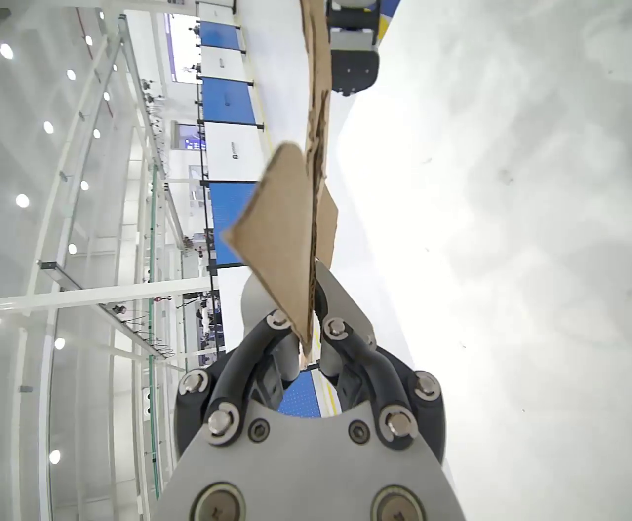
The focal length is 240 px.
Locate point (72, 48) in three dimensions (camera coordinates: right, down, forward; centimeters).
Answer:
(-502.9, -468.0, 433.7)

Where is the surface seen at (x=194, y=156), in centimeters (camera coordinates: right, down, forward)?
(-301.6, -293.9, 618.5)

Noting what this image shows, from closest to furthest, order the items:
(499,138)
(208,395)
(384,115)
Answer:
(208,395), (499,138), (384,115)

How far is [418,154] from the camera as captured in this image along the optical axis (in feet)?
1.406

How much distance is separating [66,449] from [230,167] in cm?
552.4

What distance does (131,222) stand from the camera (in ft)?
18.604

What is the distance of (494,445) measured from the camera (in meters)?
0.335

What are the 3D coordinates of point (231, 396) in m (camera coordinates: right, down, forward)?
(-0.022, 0.038, 0.068)

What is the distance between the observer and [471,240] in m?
0.354

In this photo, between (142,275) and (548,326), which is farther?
(142,275)

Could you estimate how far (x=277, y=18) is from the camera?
2978 mm

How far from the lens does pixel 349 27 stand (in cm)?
20.2

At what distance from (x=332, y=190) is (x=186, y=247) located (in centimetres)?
535.6

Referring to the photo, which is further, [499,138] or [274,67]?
[274,67]

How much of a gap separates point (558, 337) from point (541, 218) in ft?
0.471

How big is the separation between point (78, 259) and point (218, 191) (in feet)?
10.483

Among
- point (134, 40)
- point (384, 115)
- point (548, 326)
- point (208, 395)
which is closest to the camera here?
point (208, 395)

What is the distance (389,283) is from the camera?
21.26 inches

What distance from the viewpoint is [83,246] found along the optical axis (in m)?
4.327

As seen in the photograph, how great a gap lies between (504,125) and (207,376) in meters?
0.427

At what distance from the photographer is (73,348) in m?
3.828

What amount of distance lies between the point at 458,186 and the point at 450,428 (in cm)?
42.6
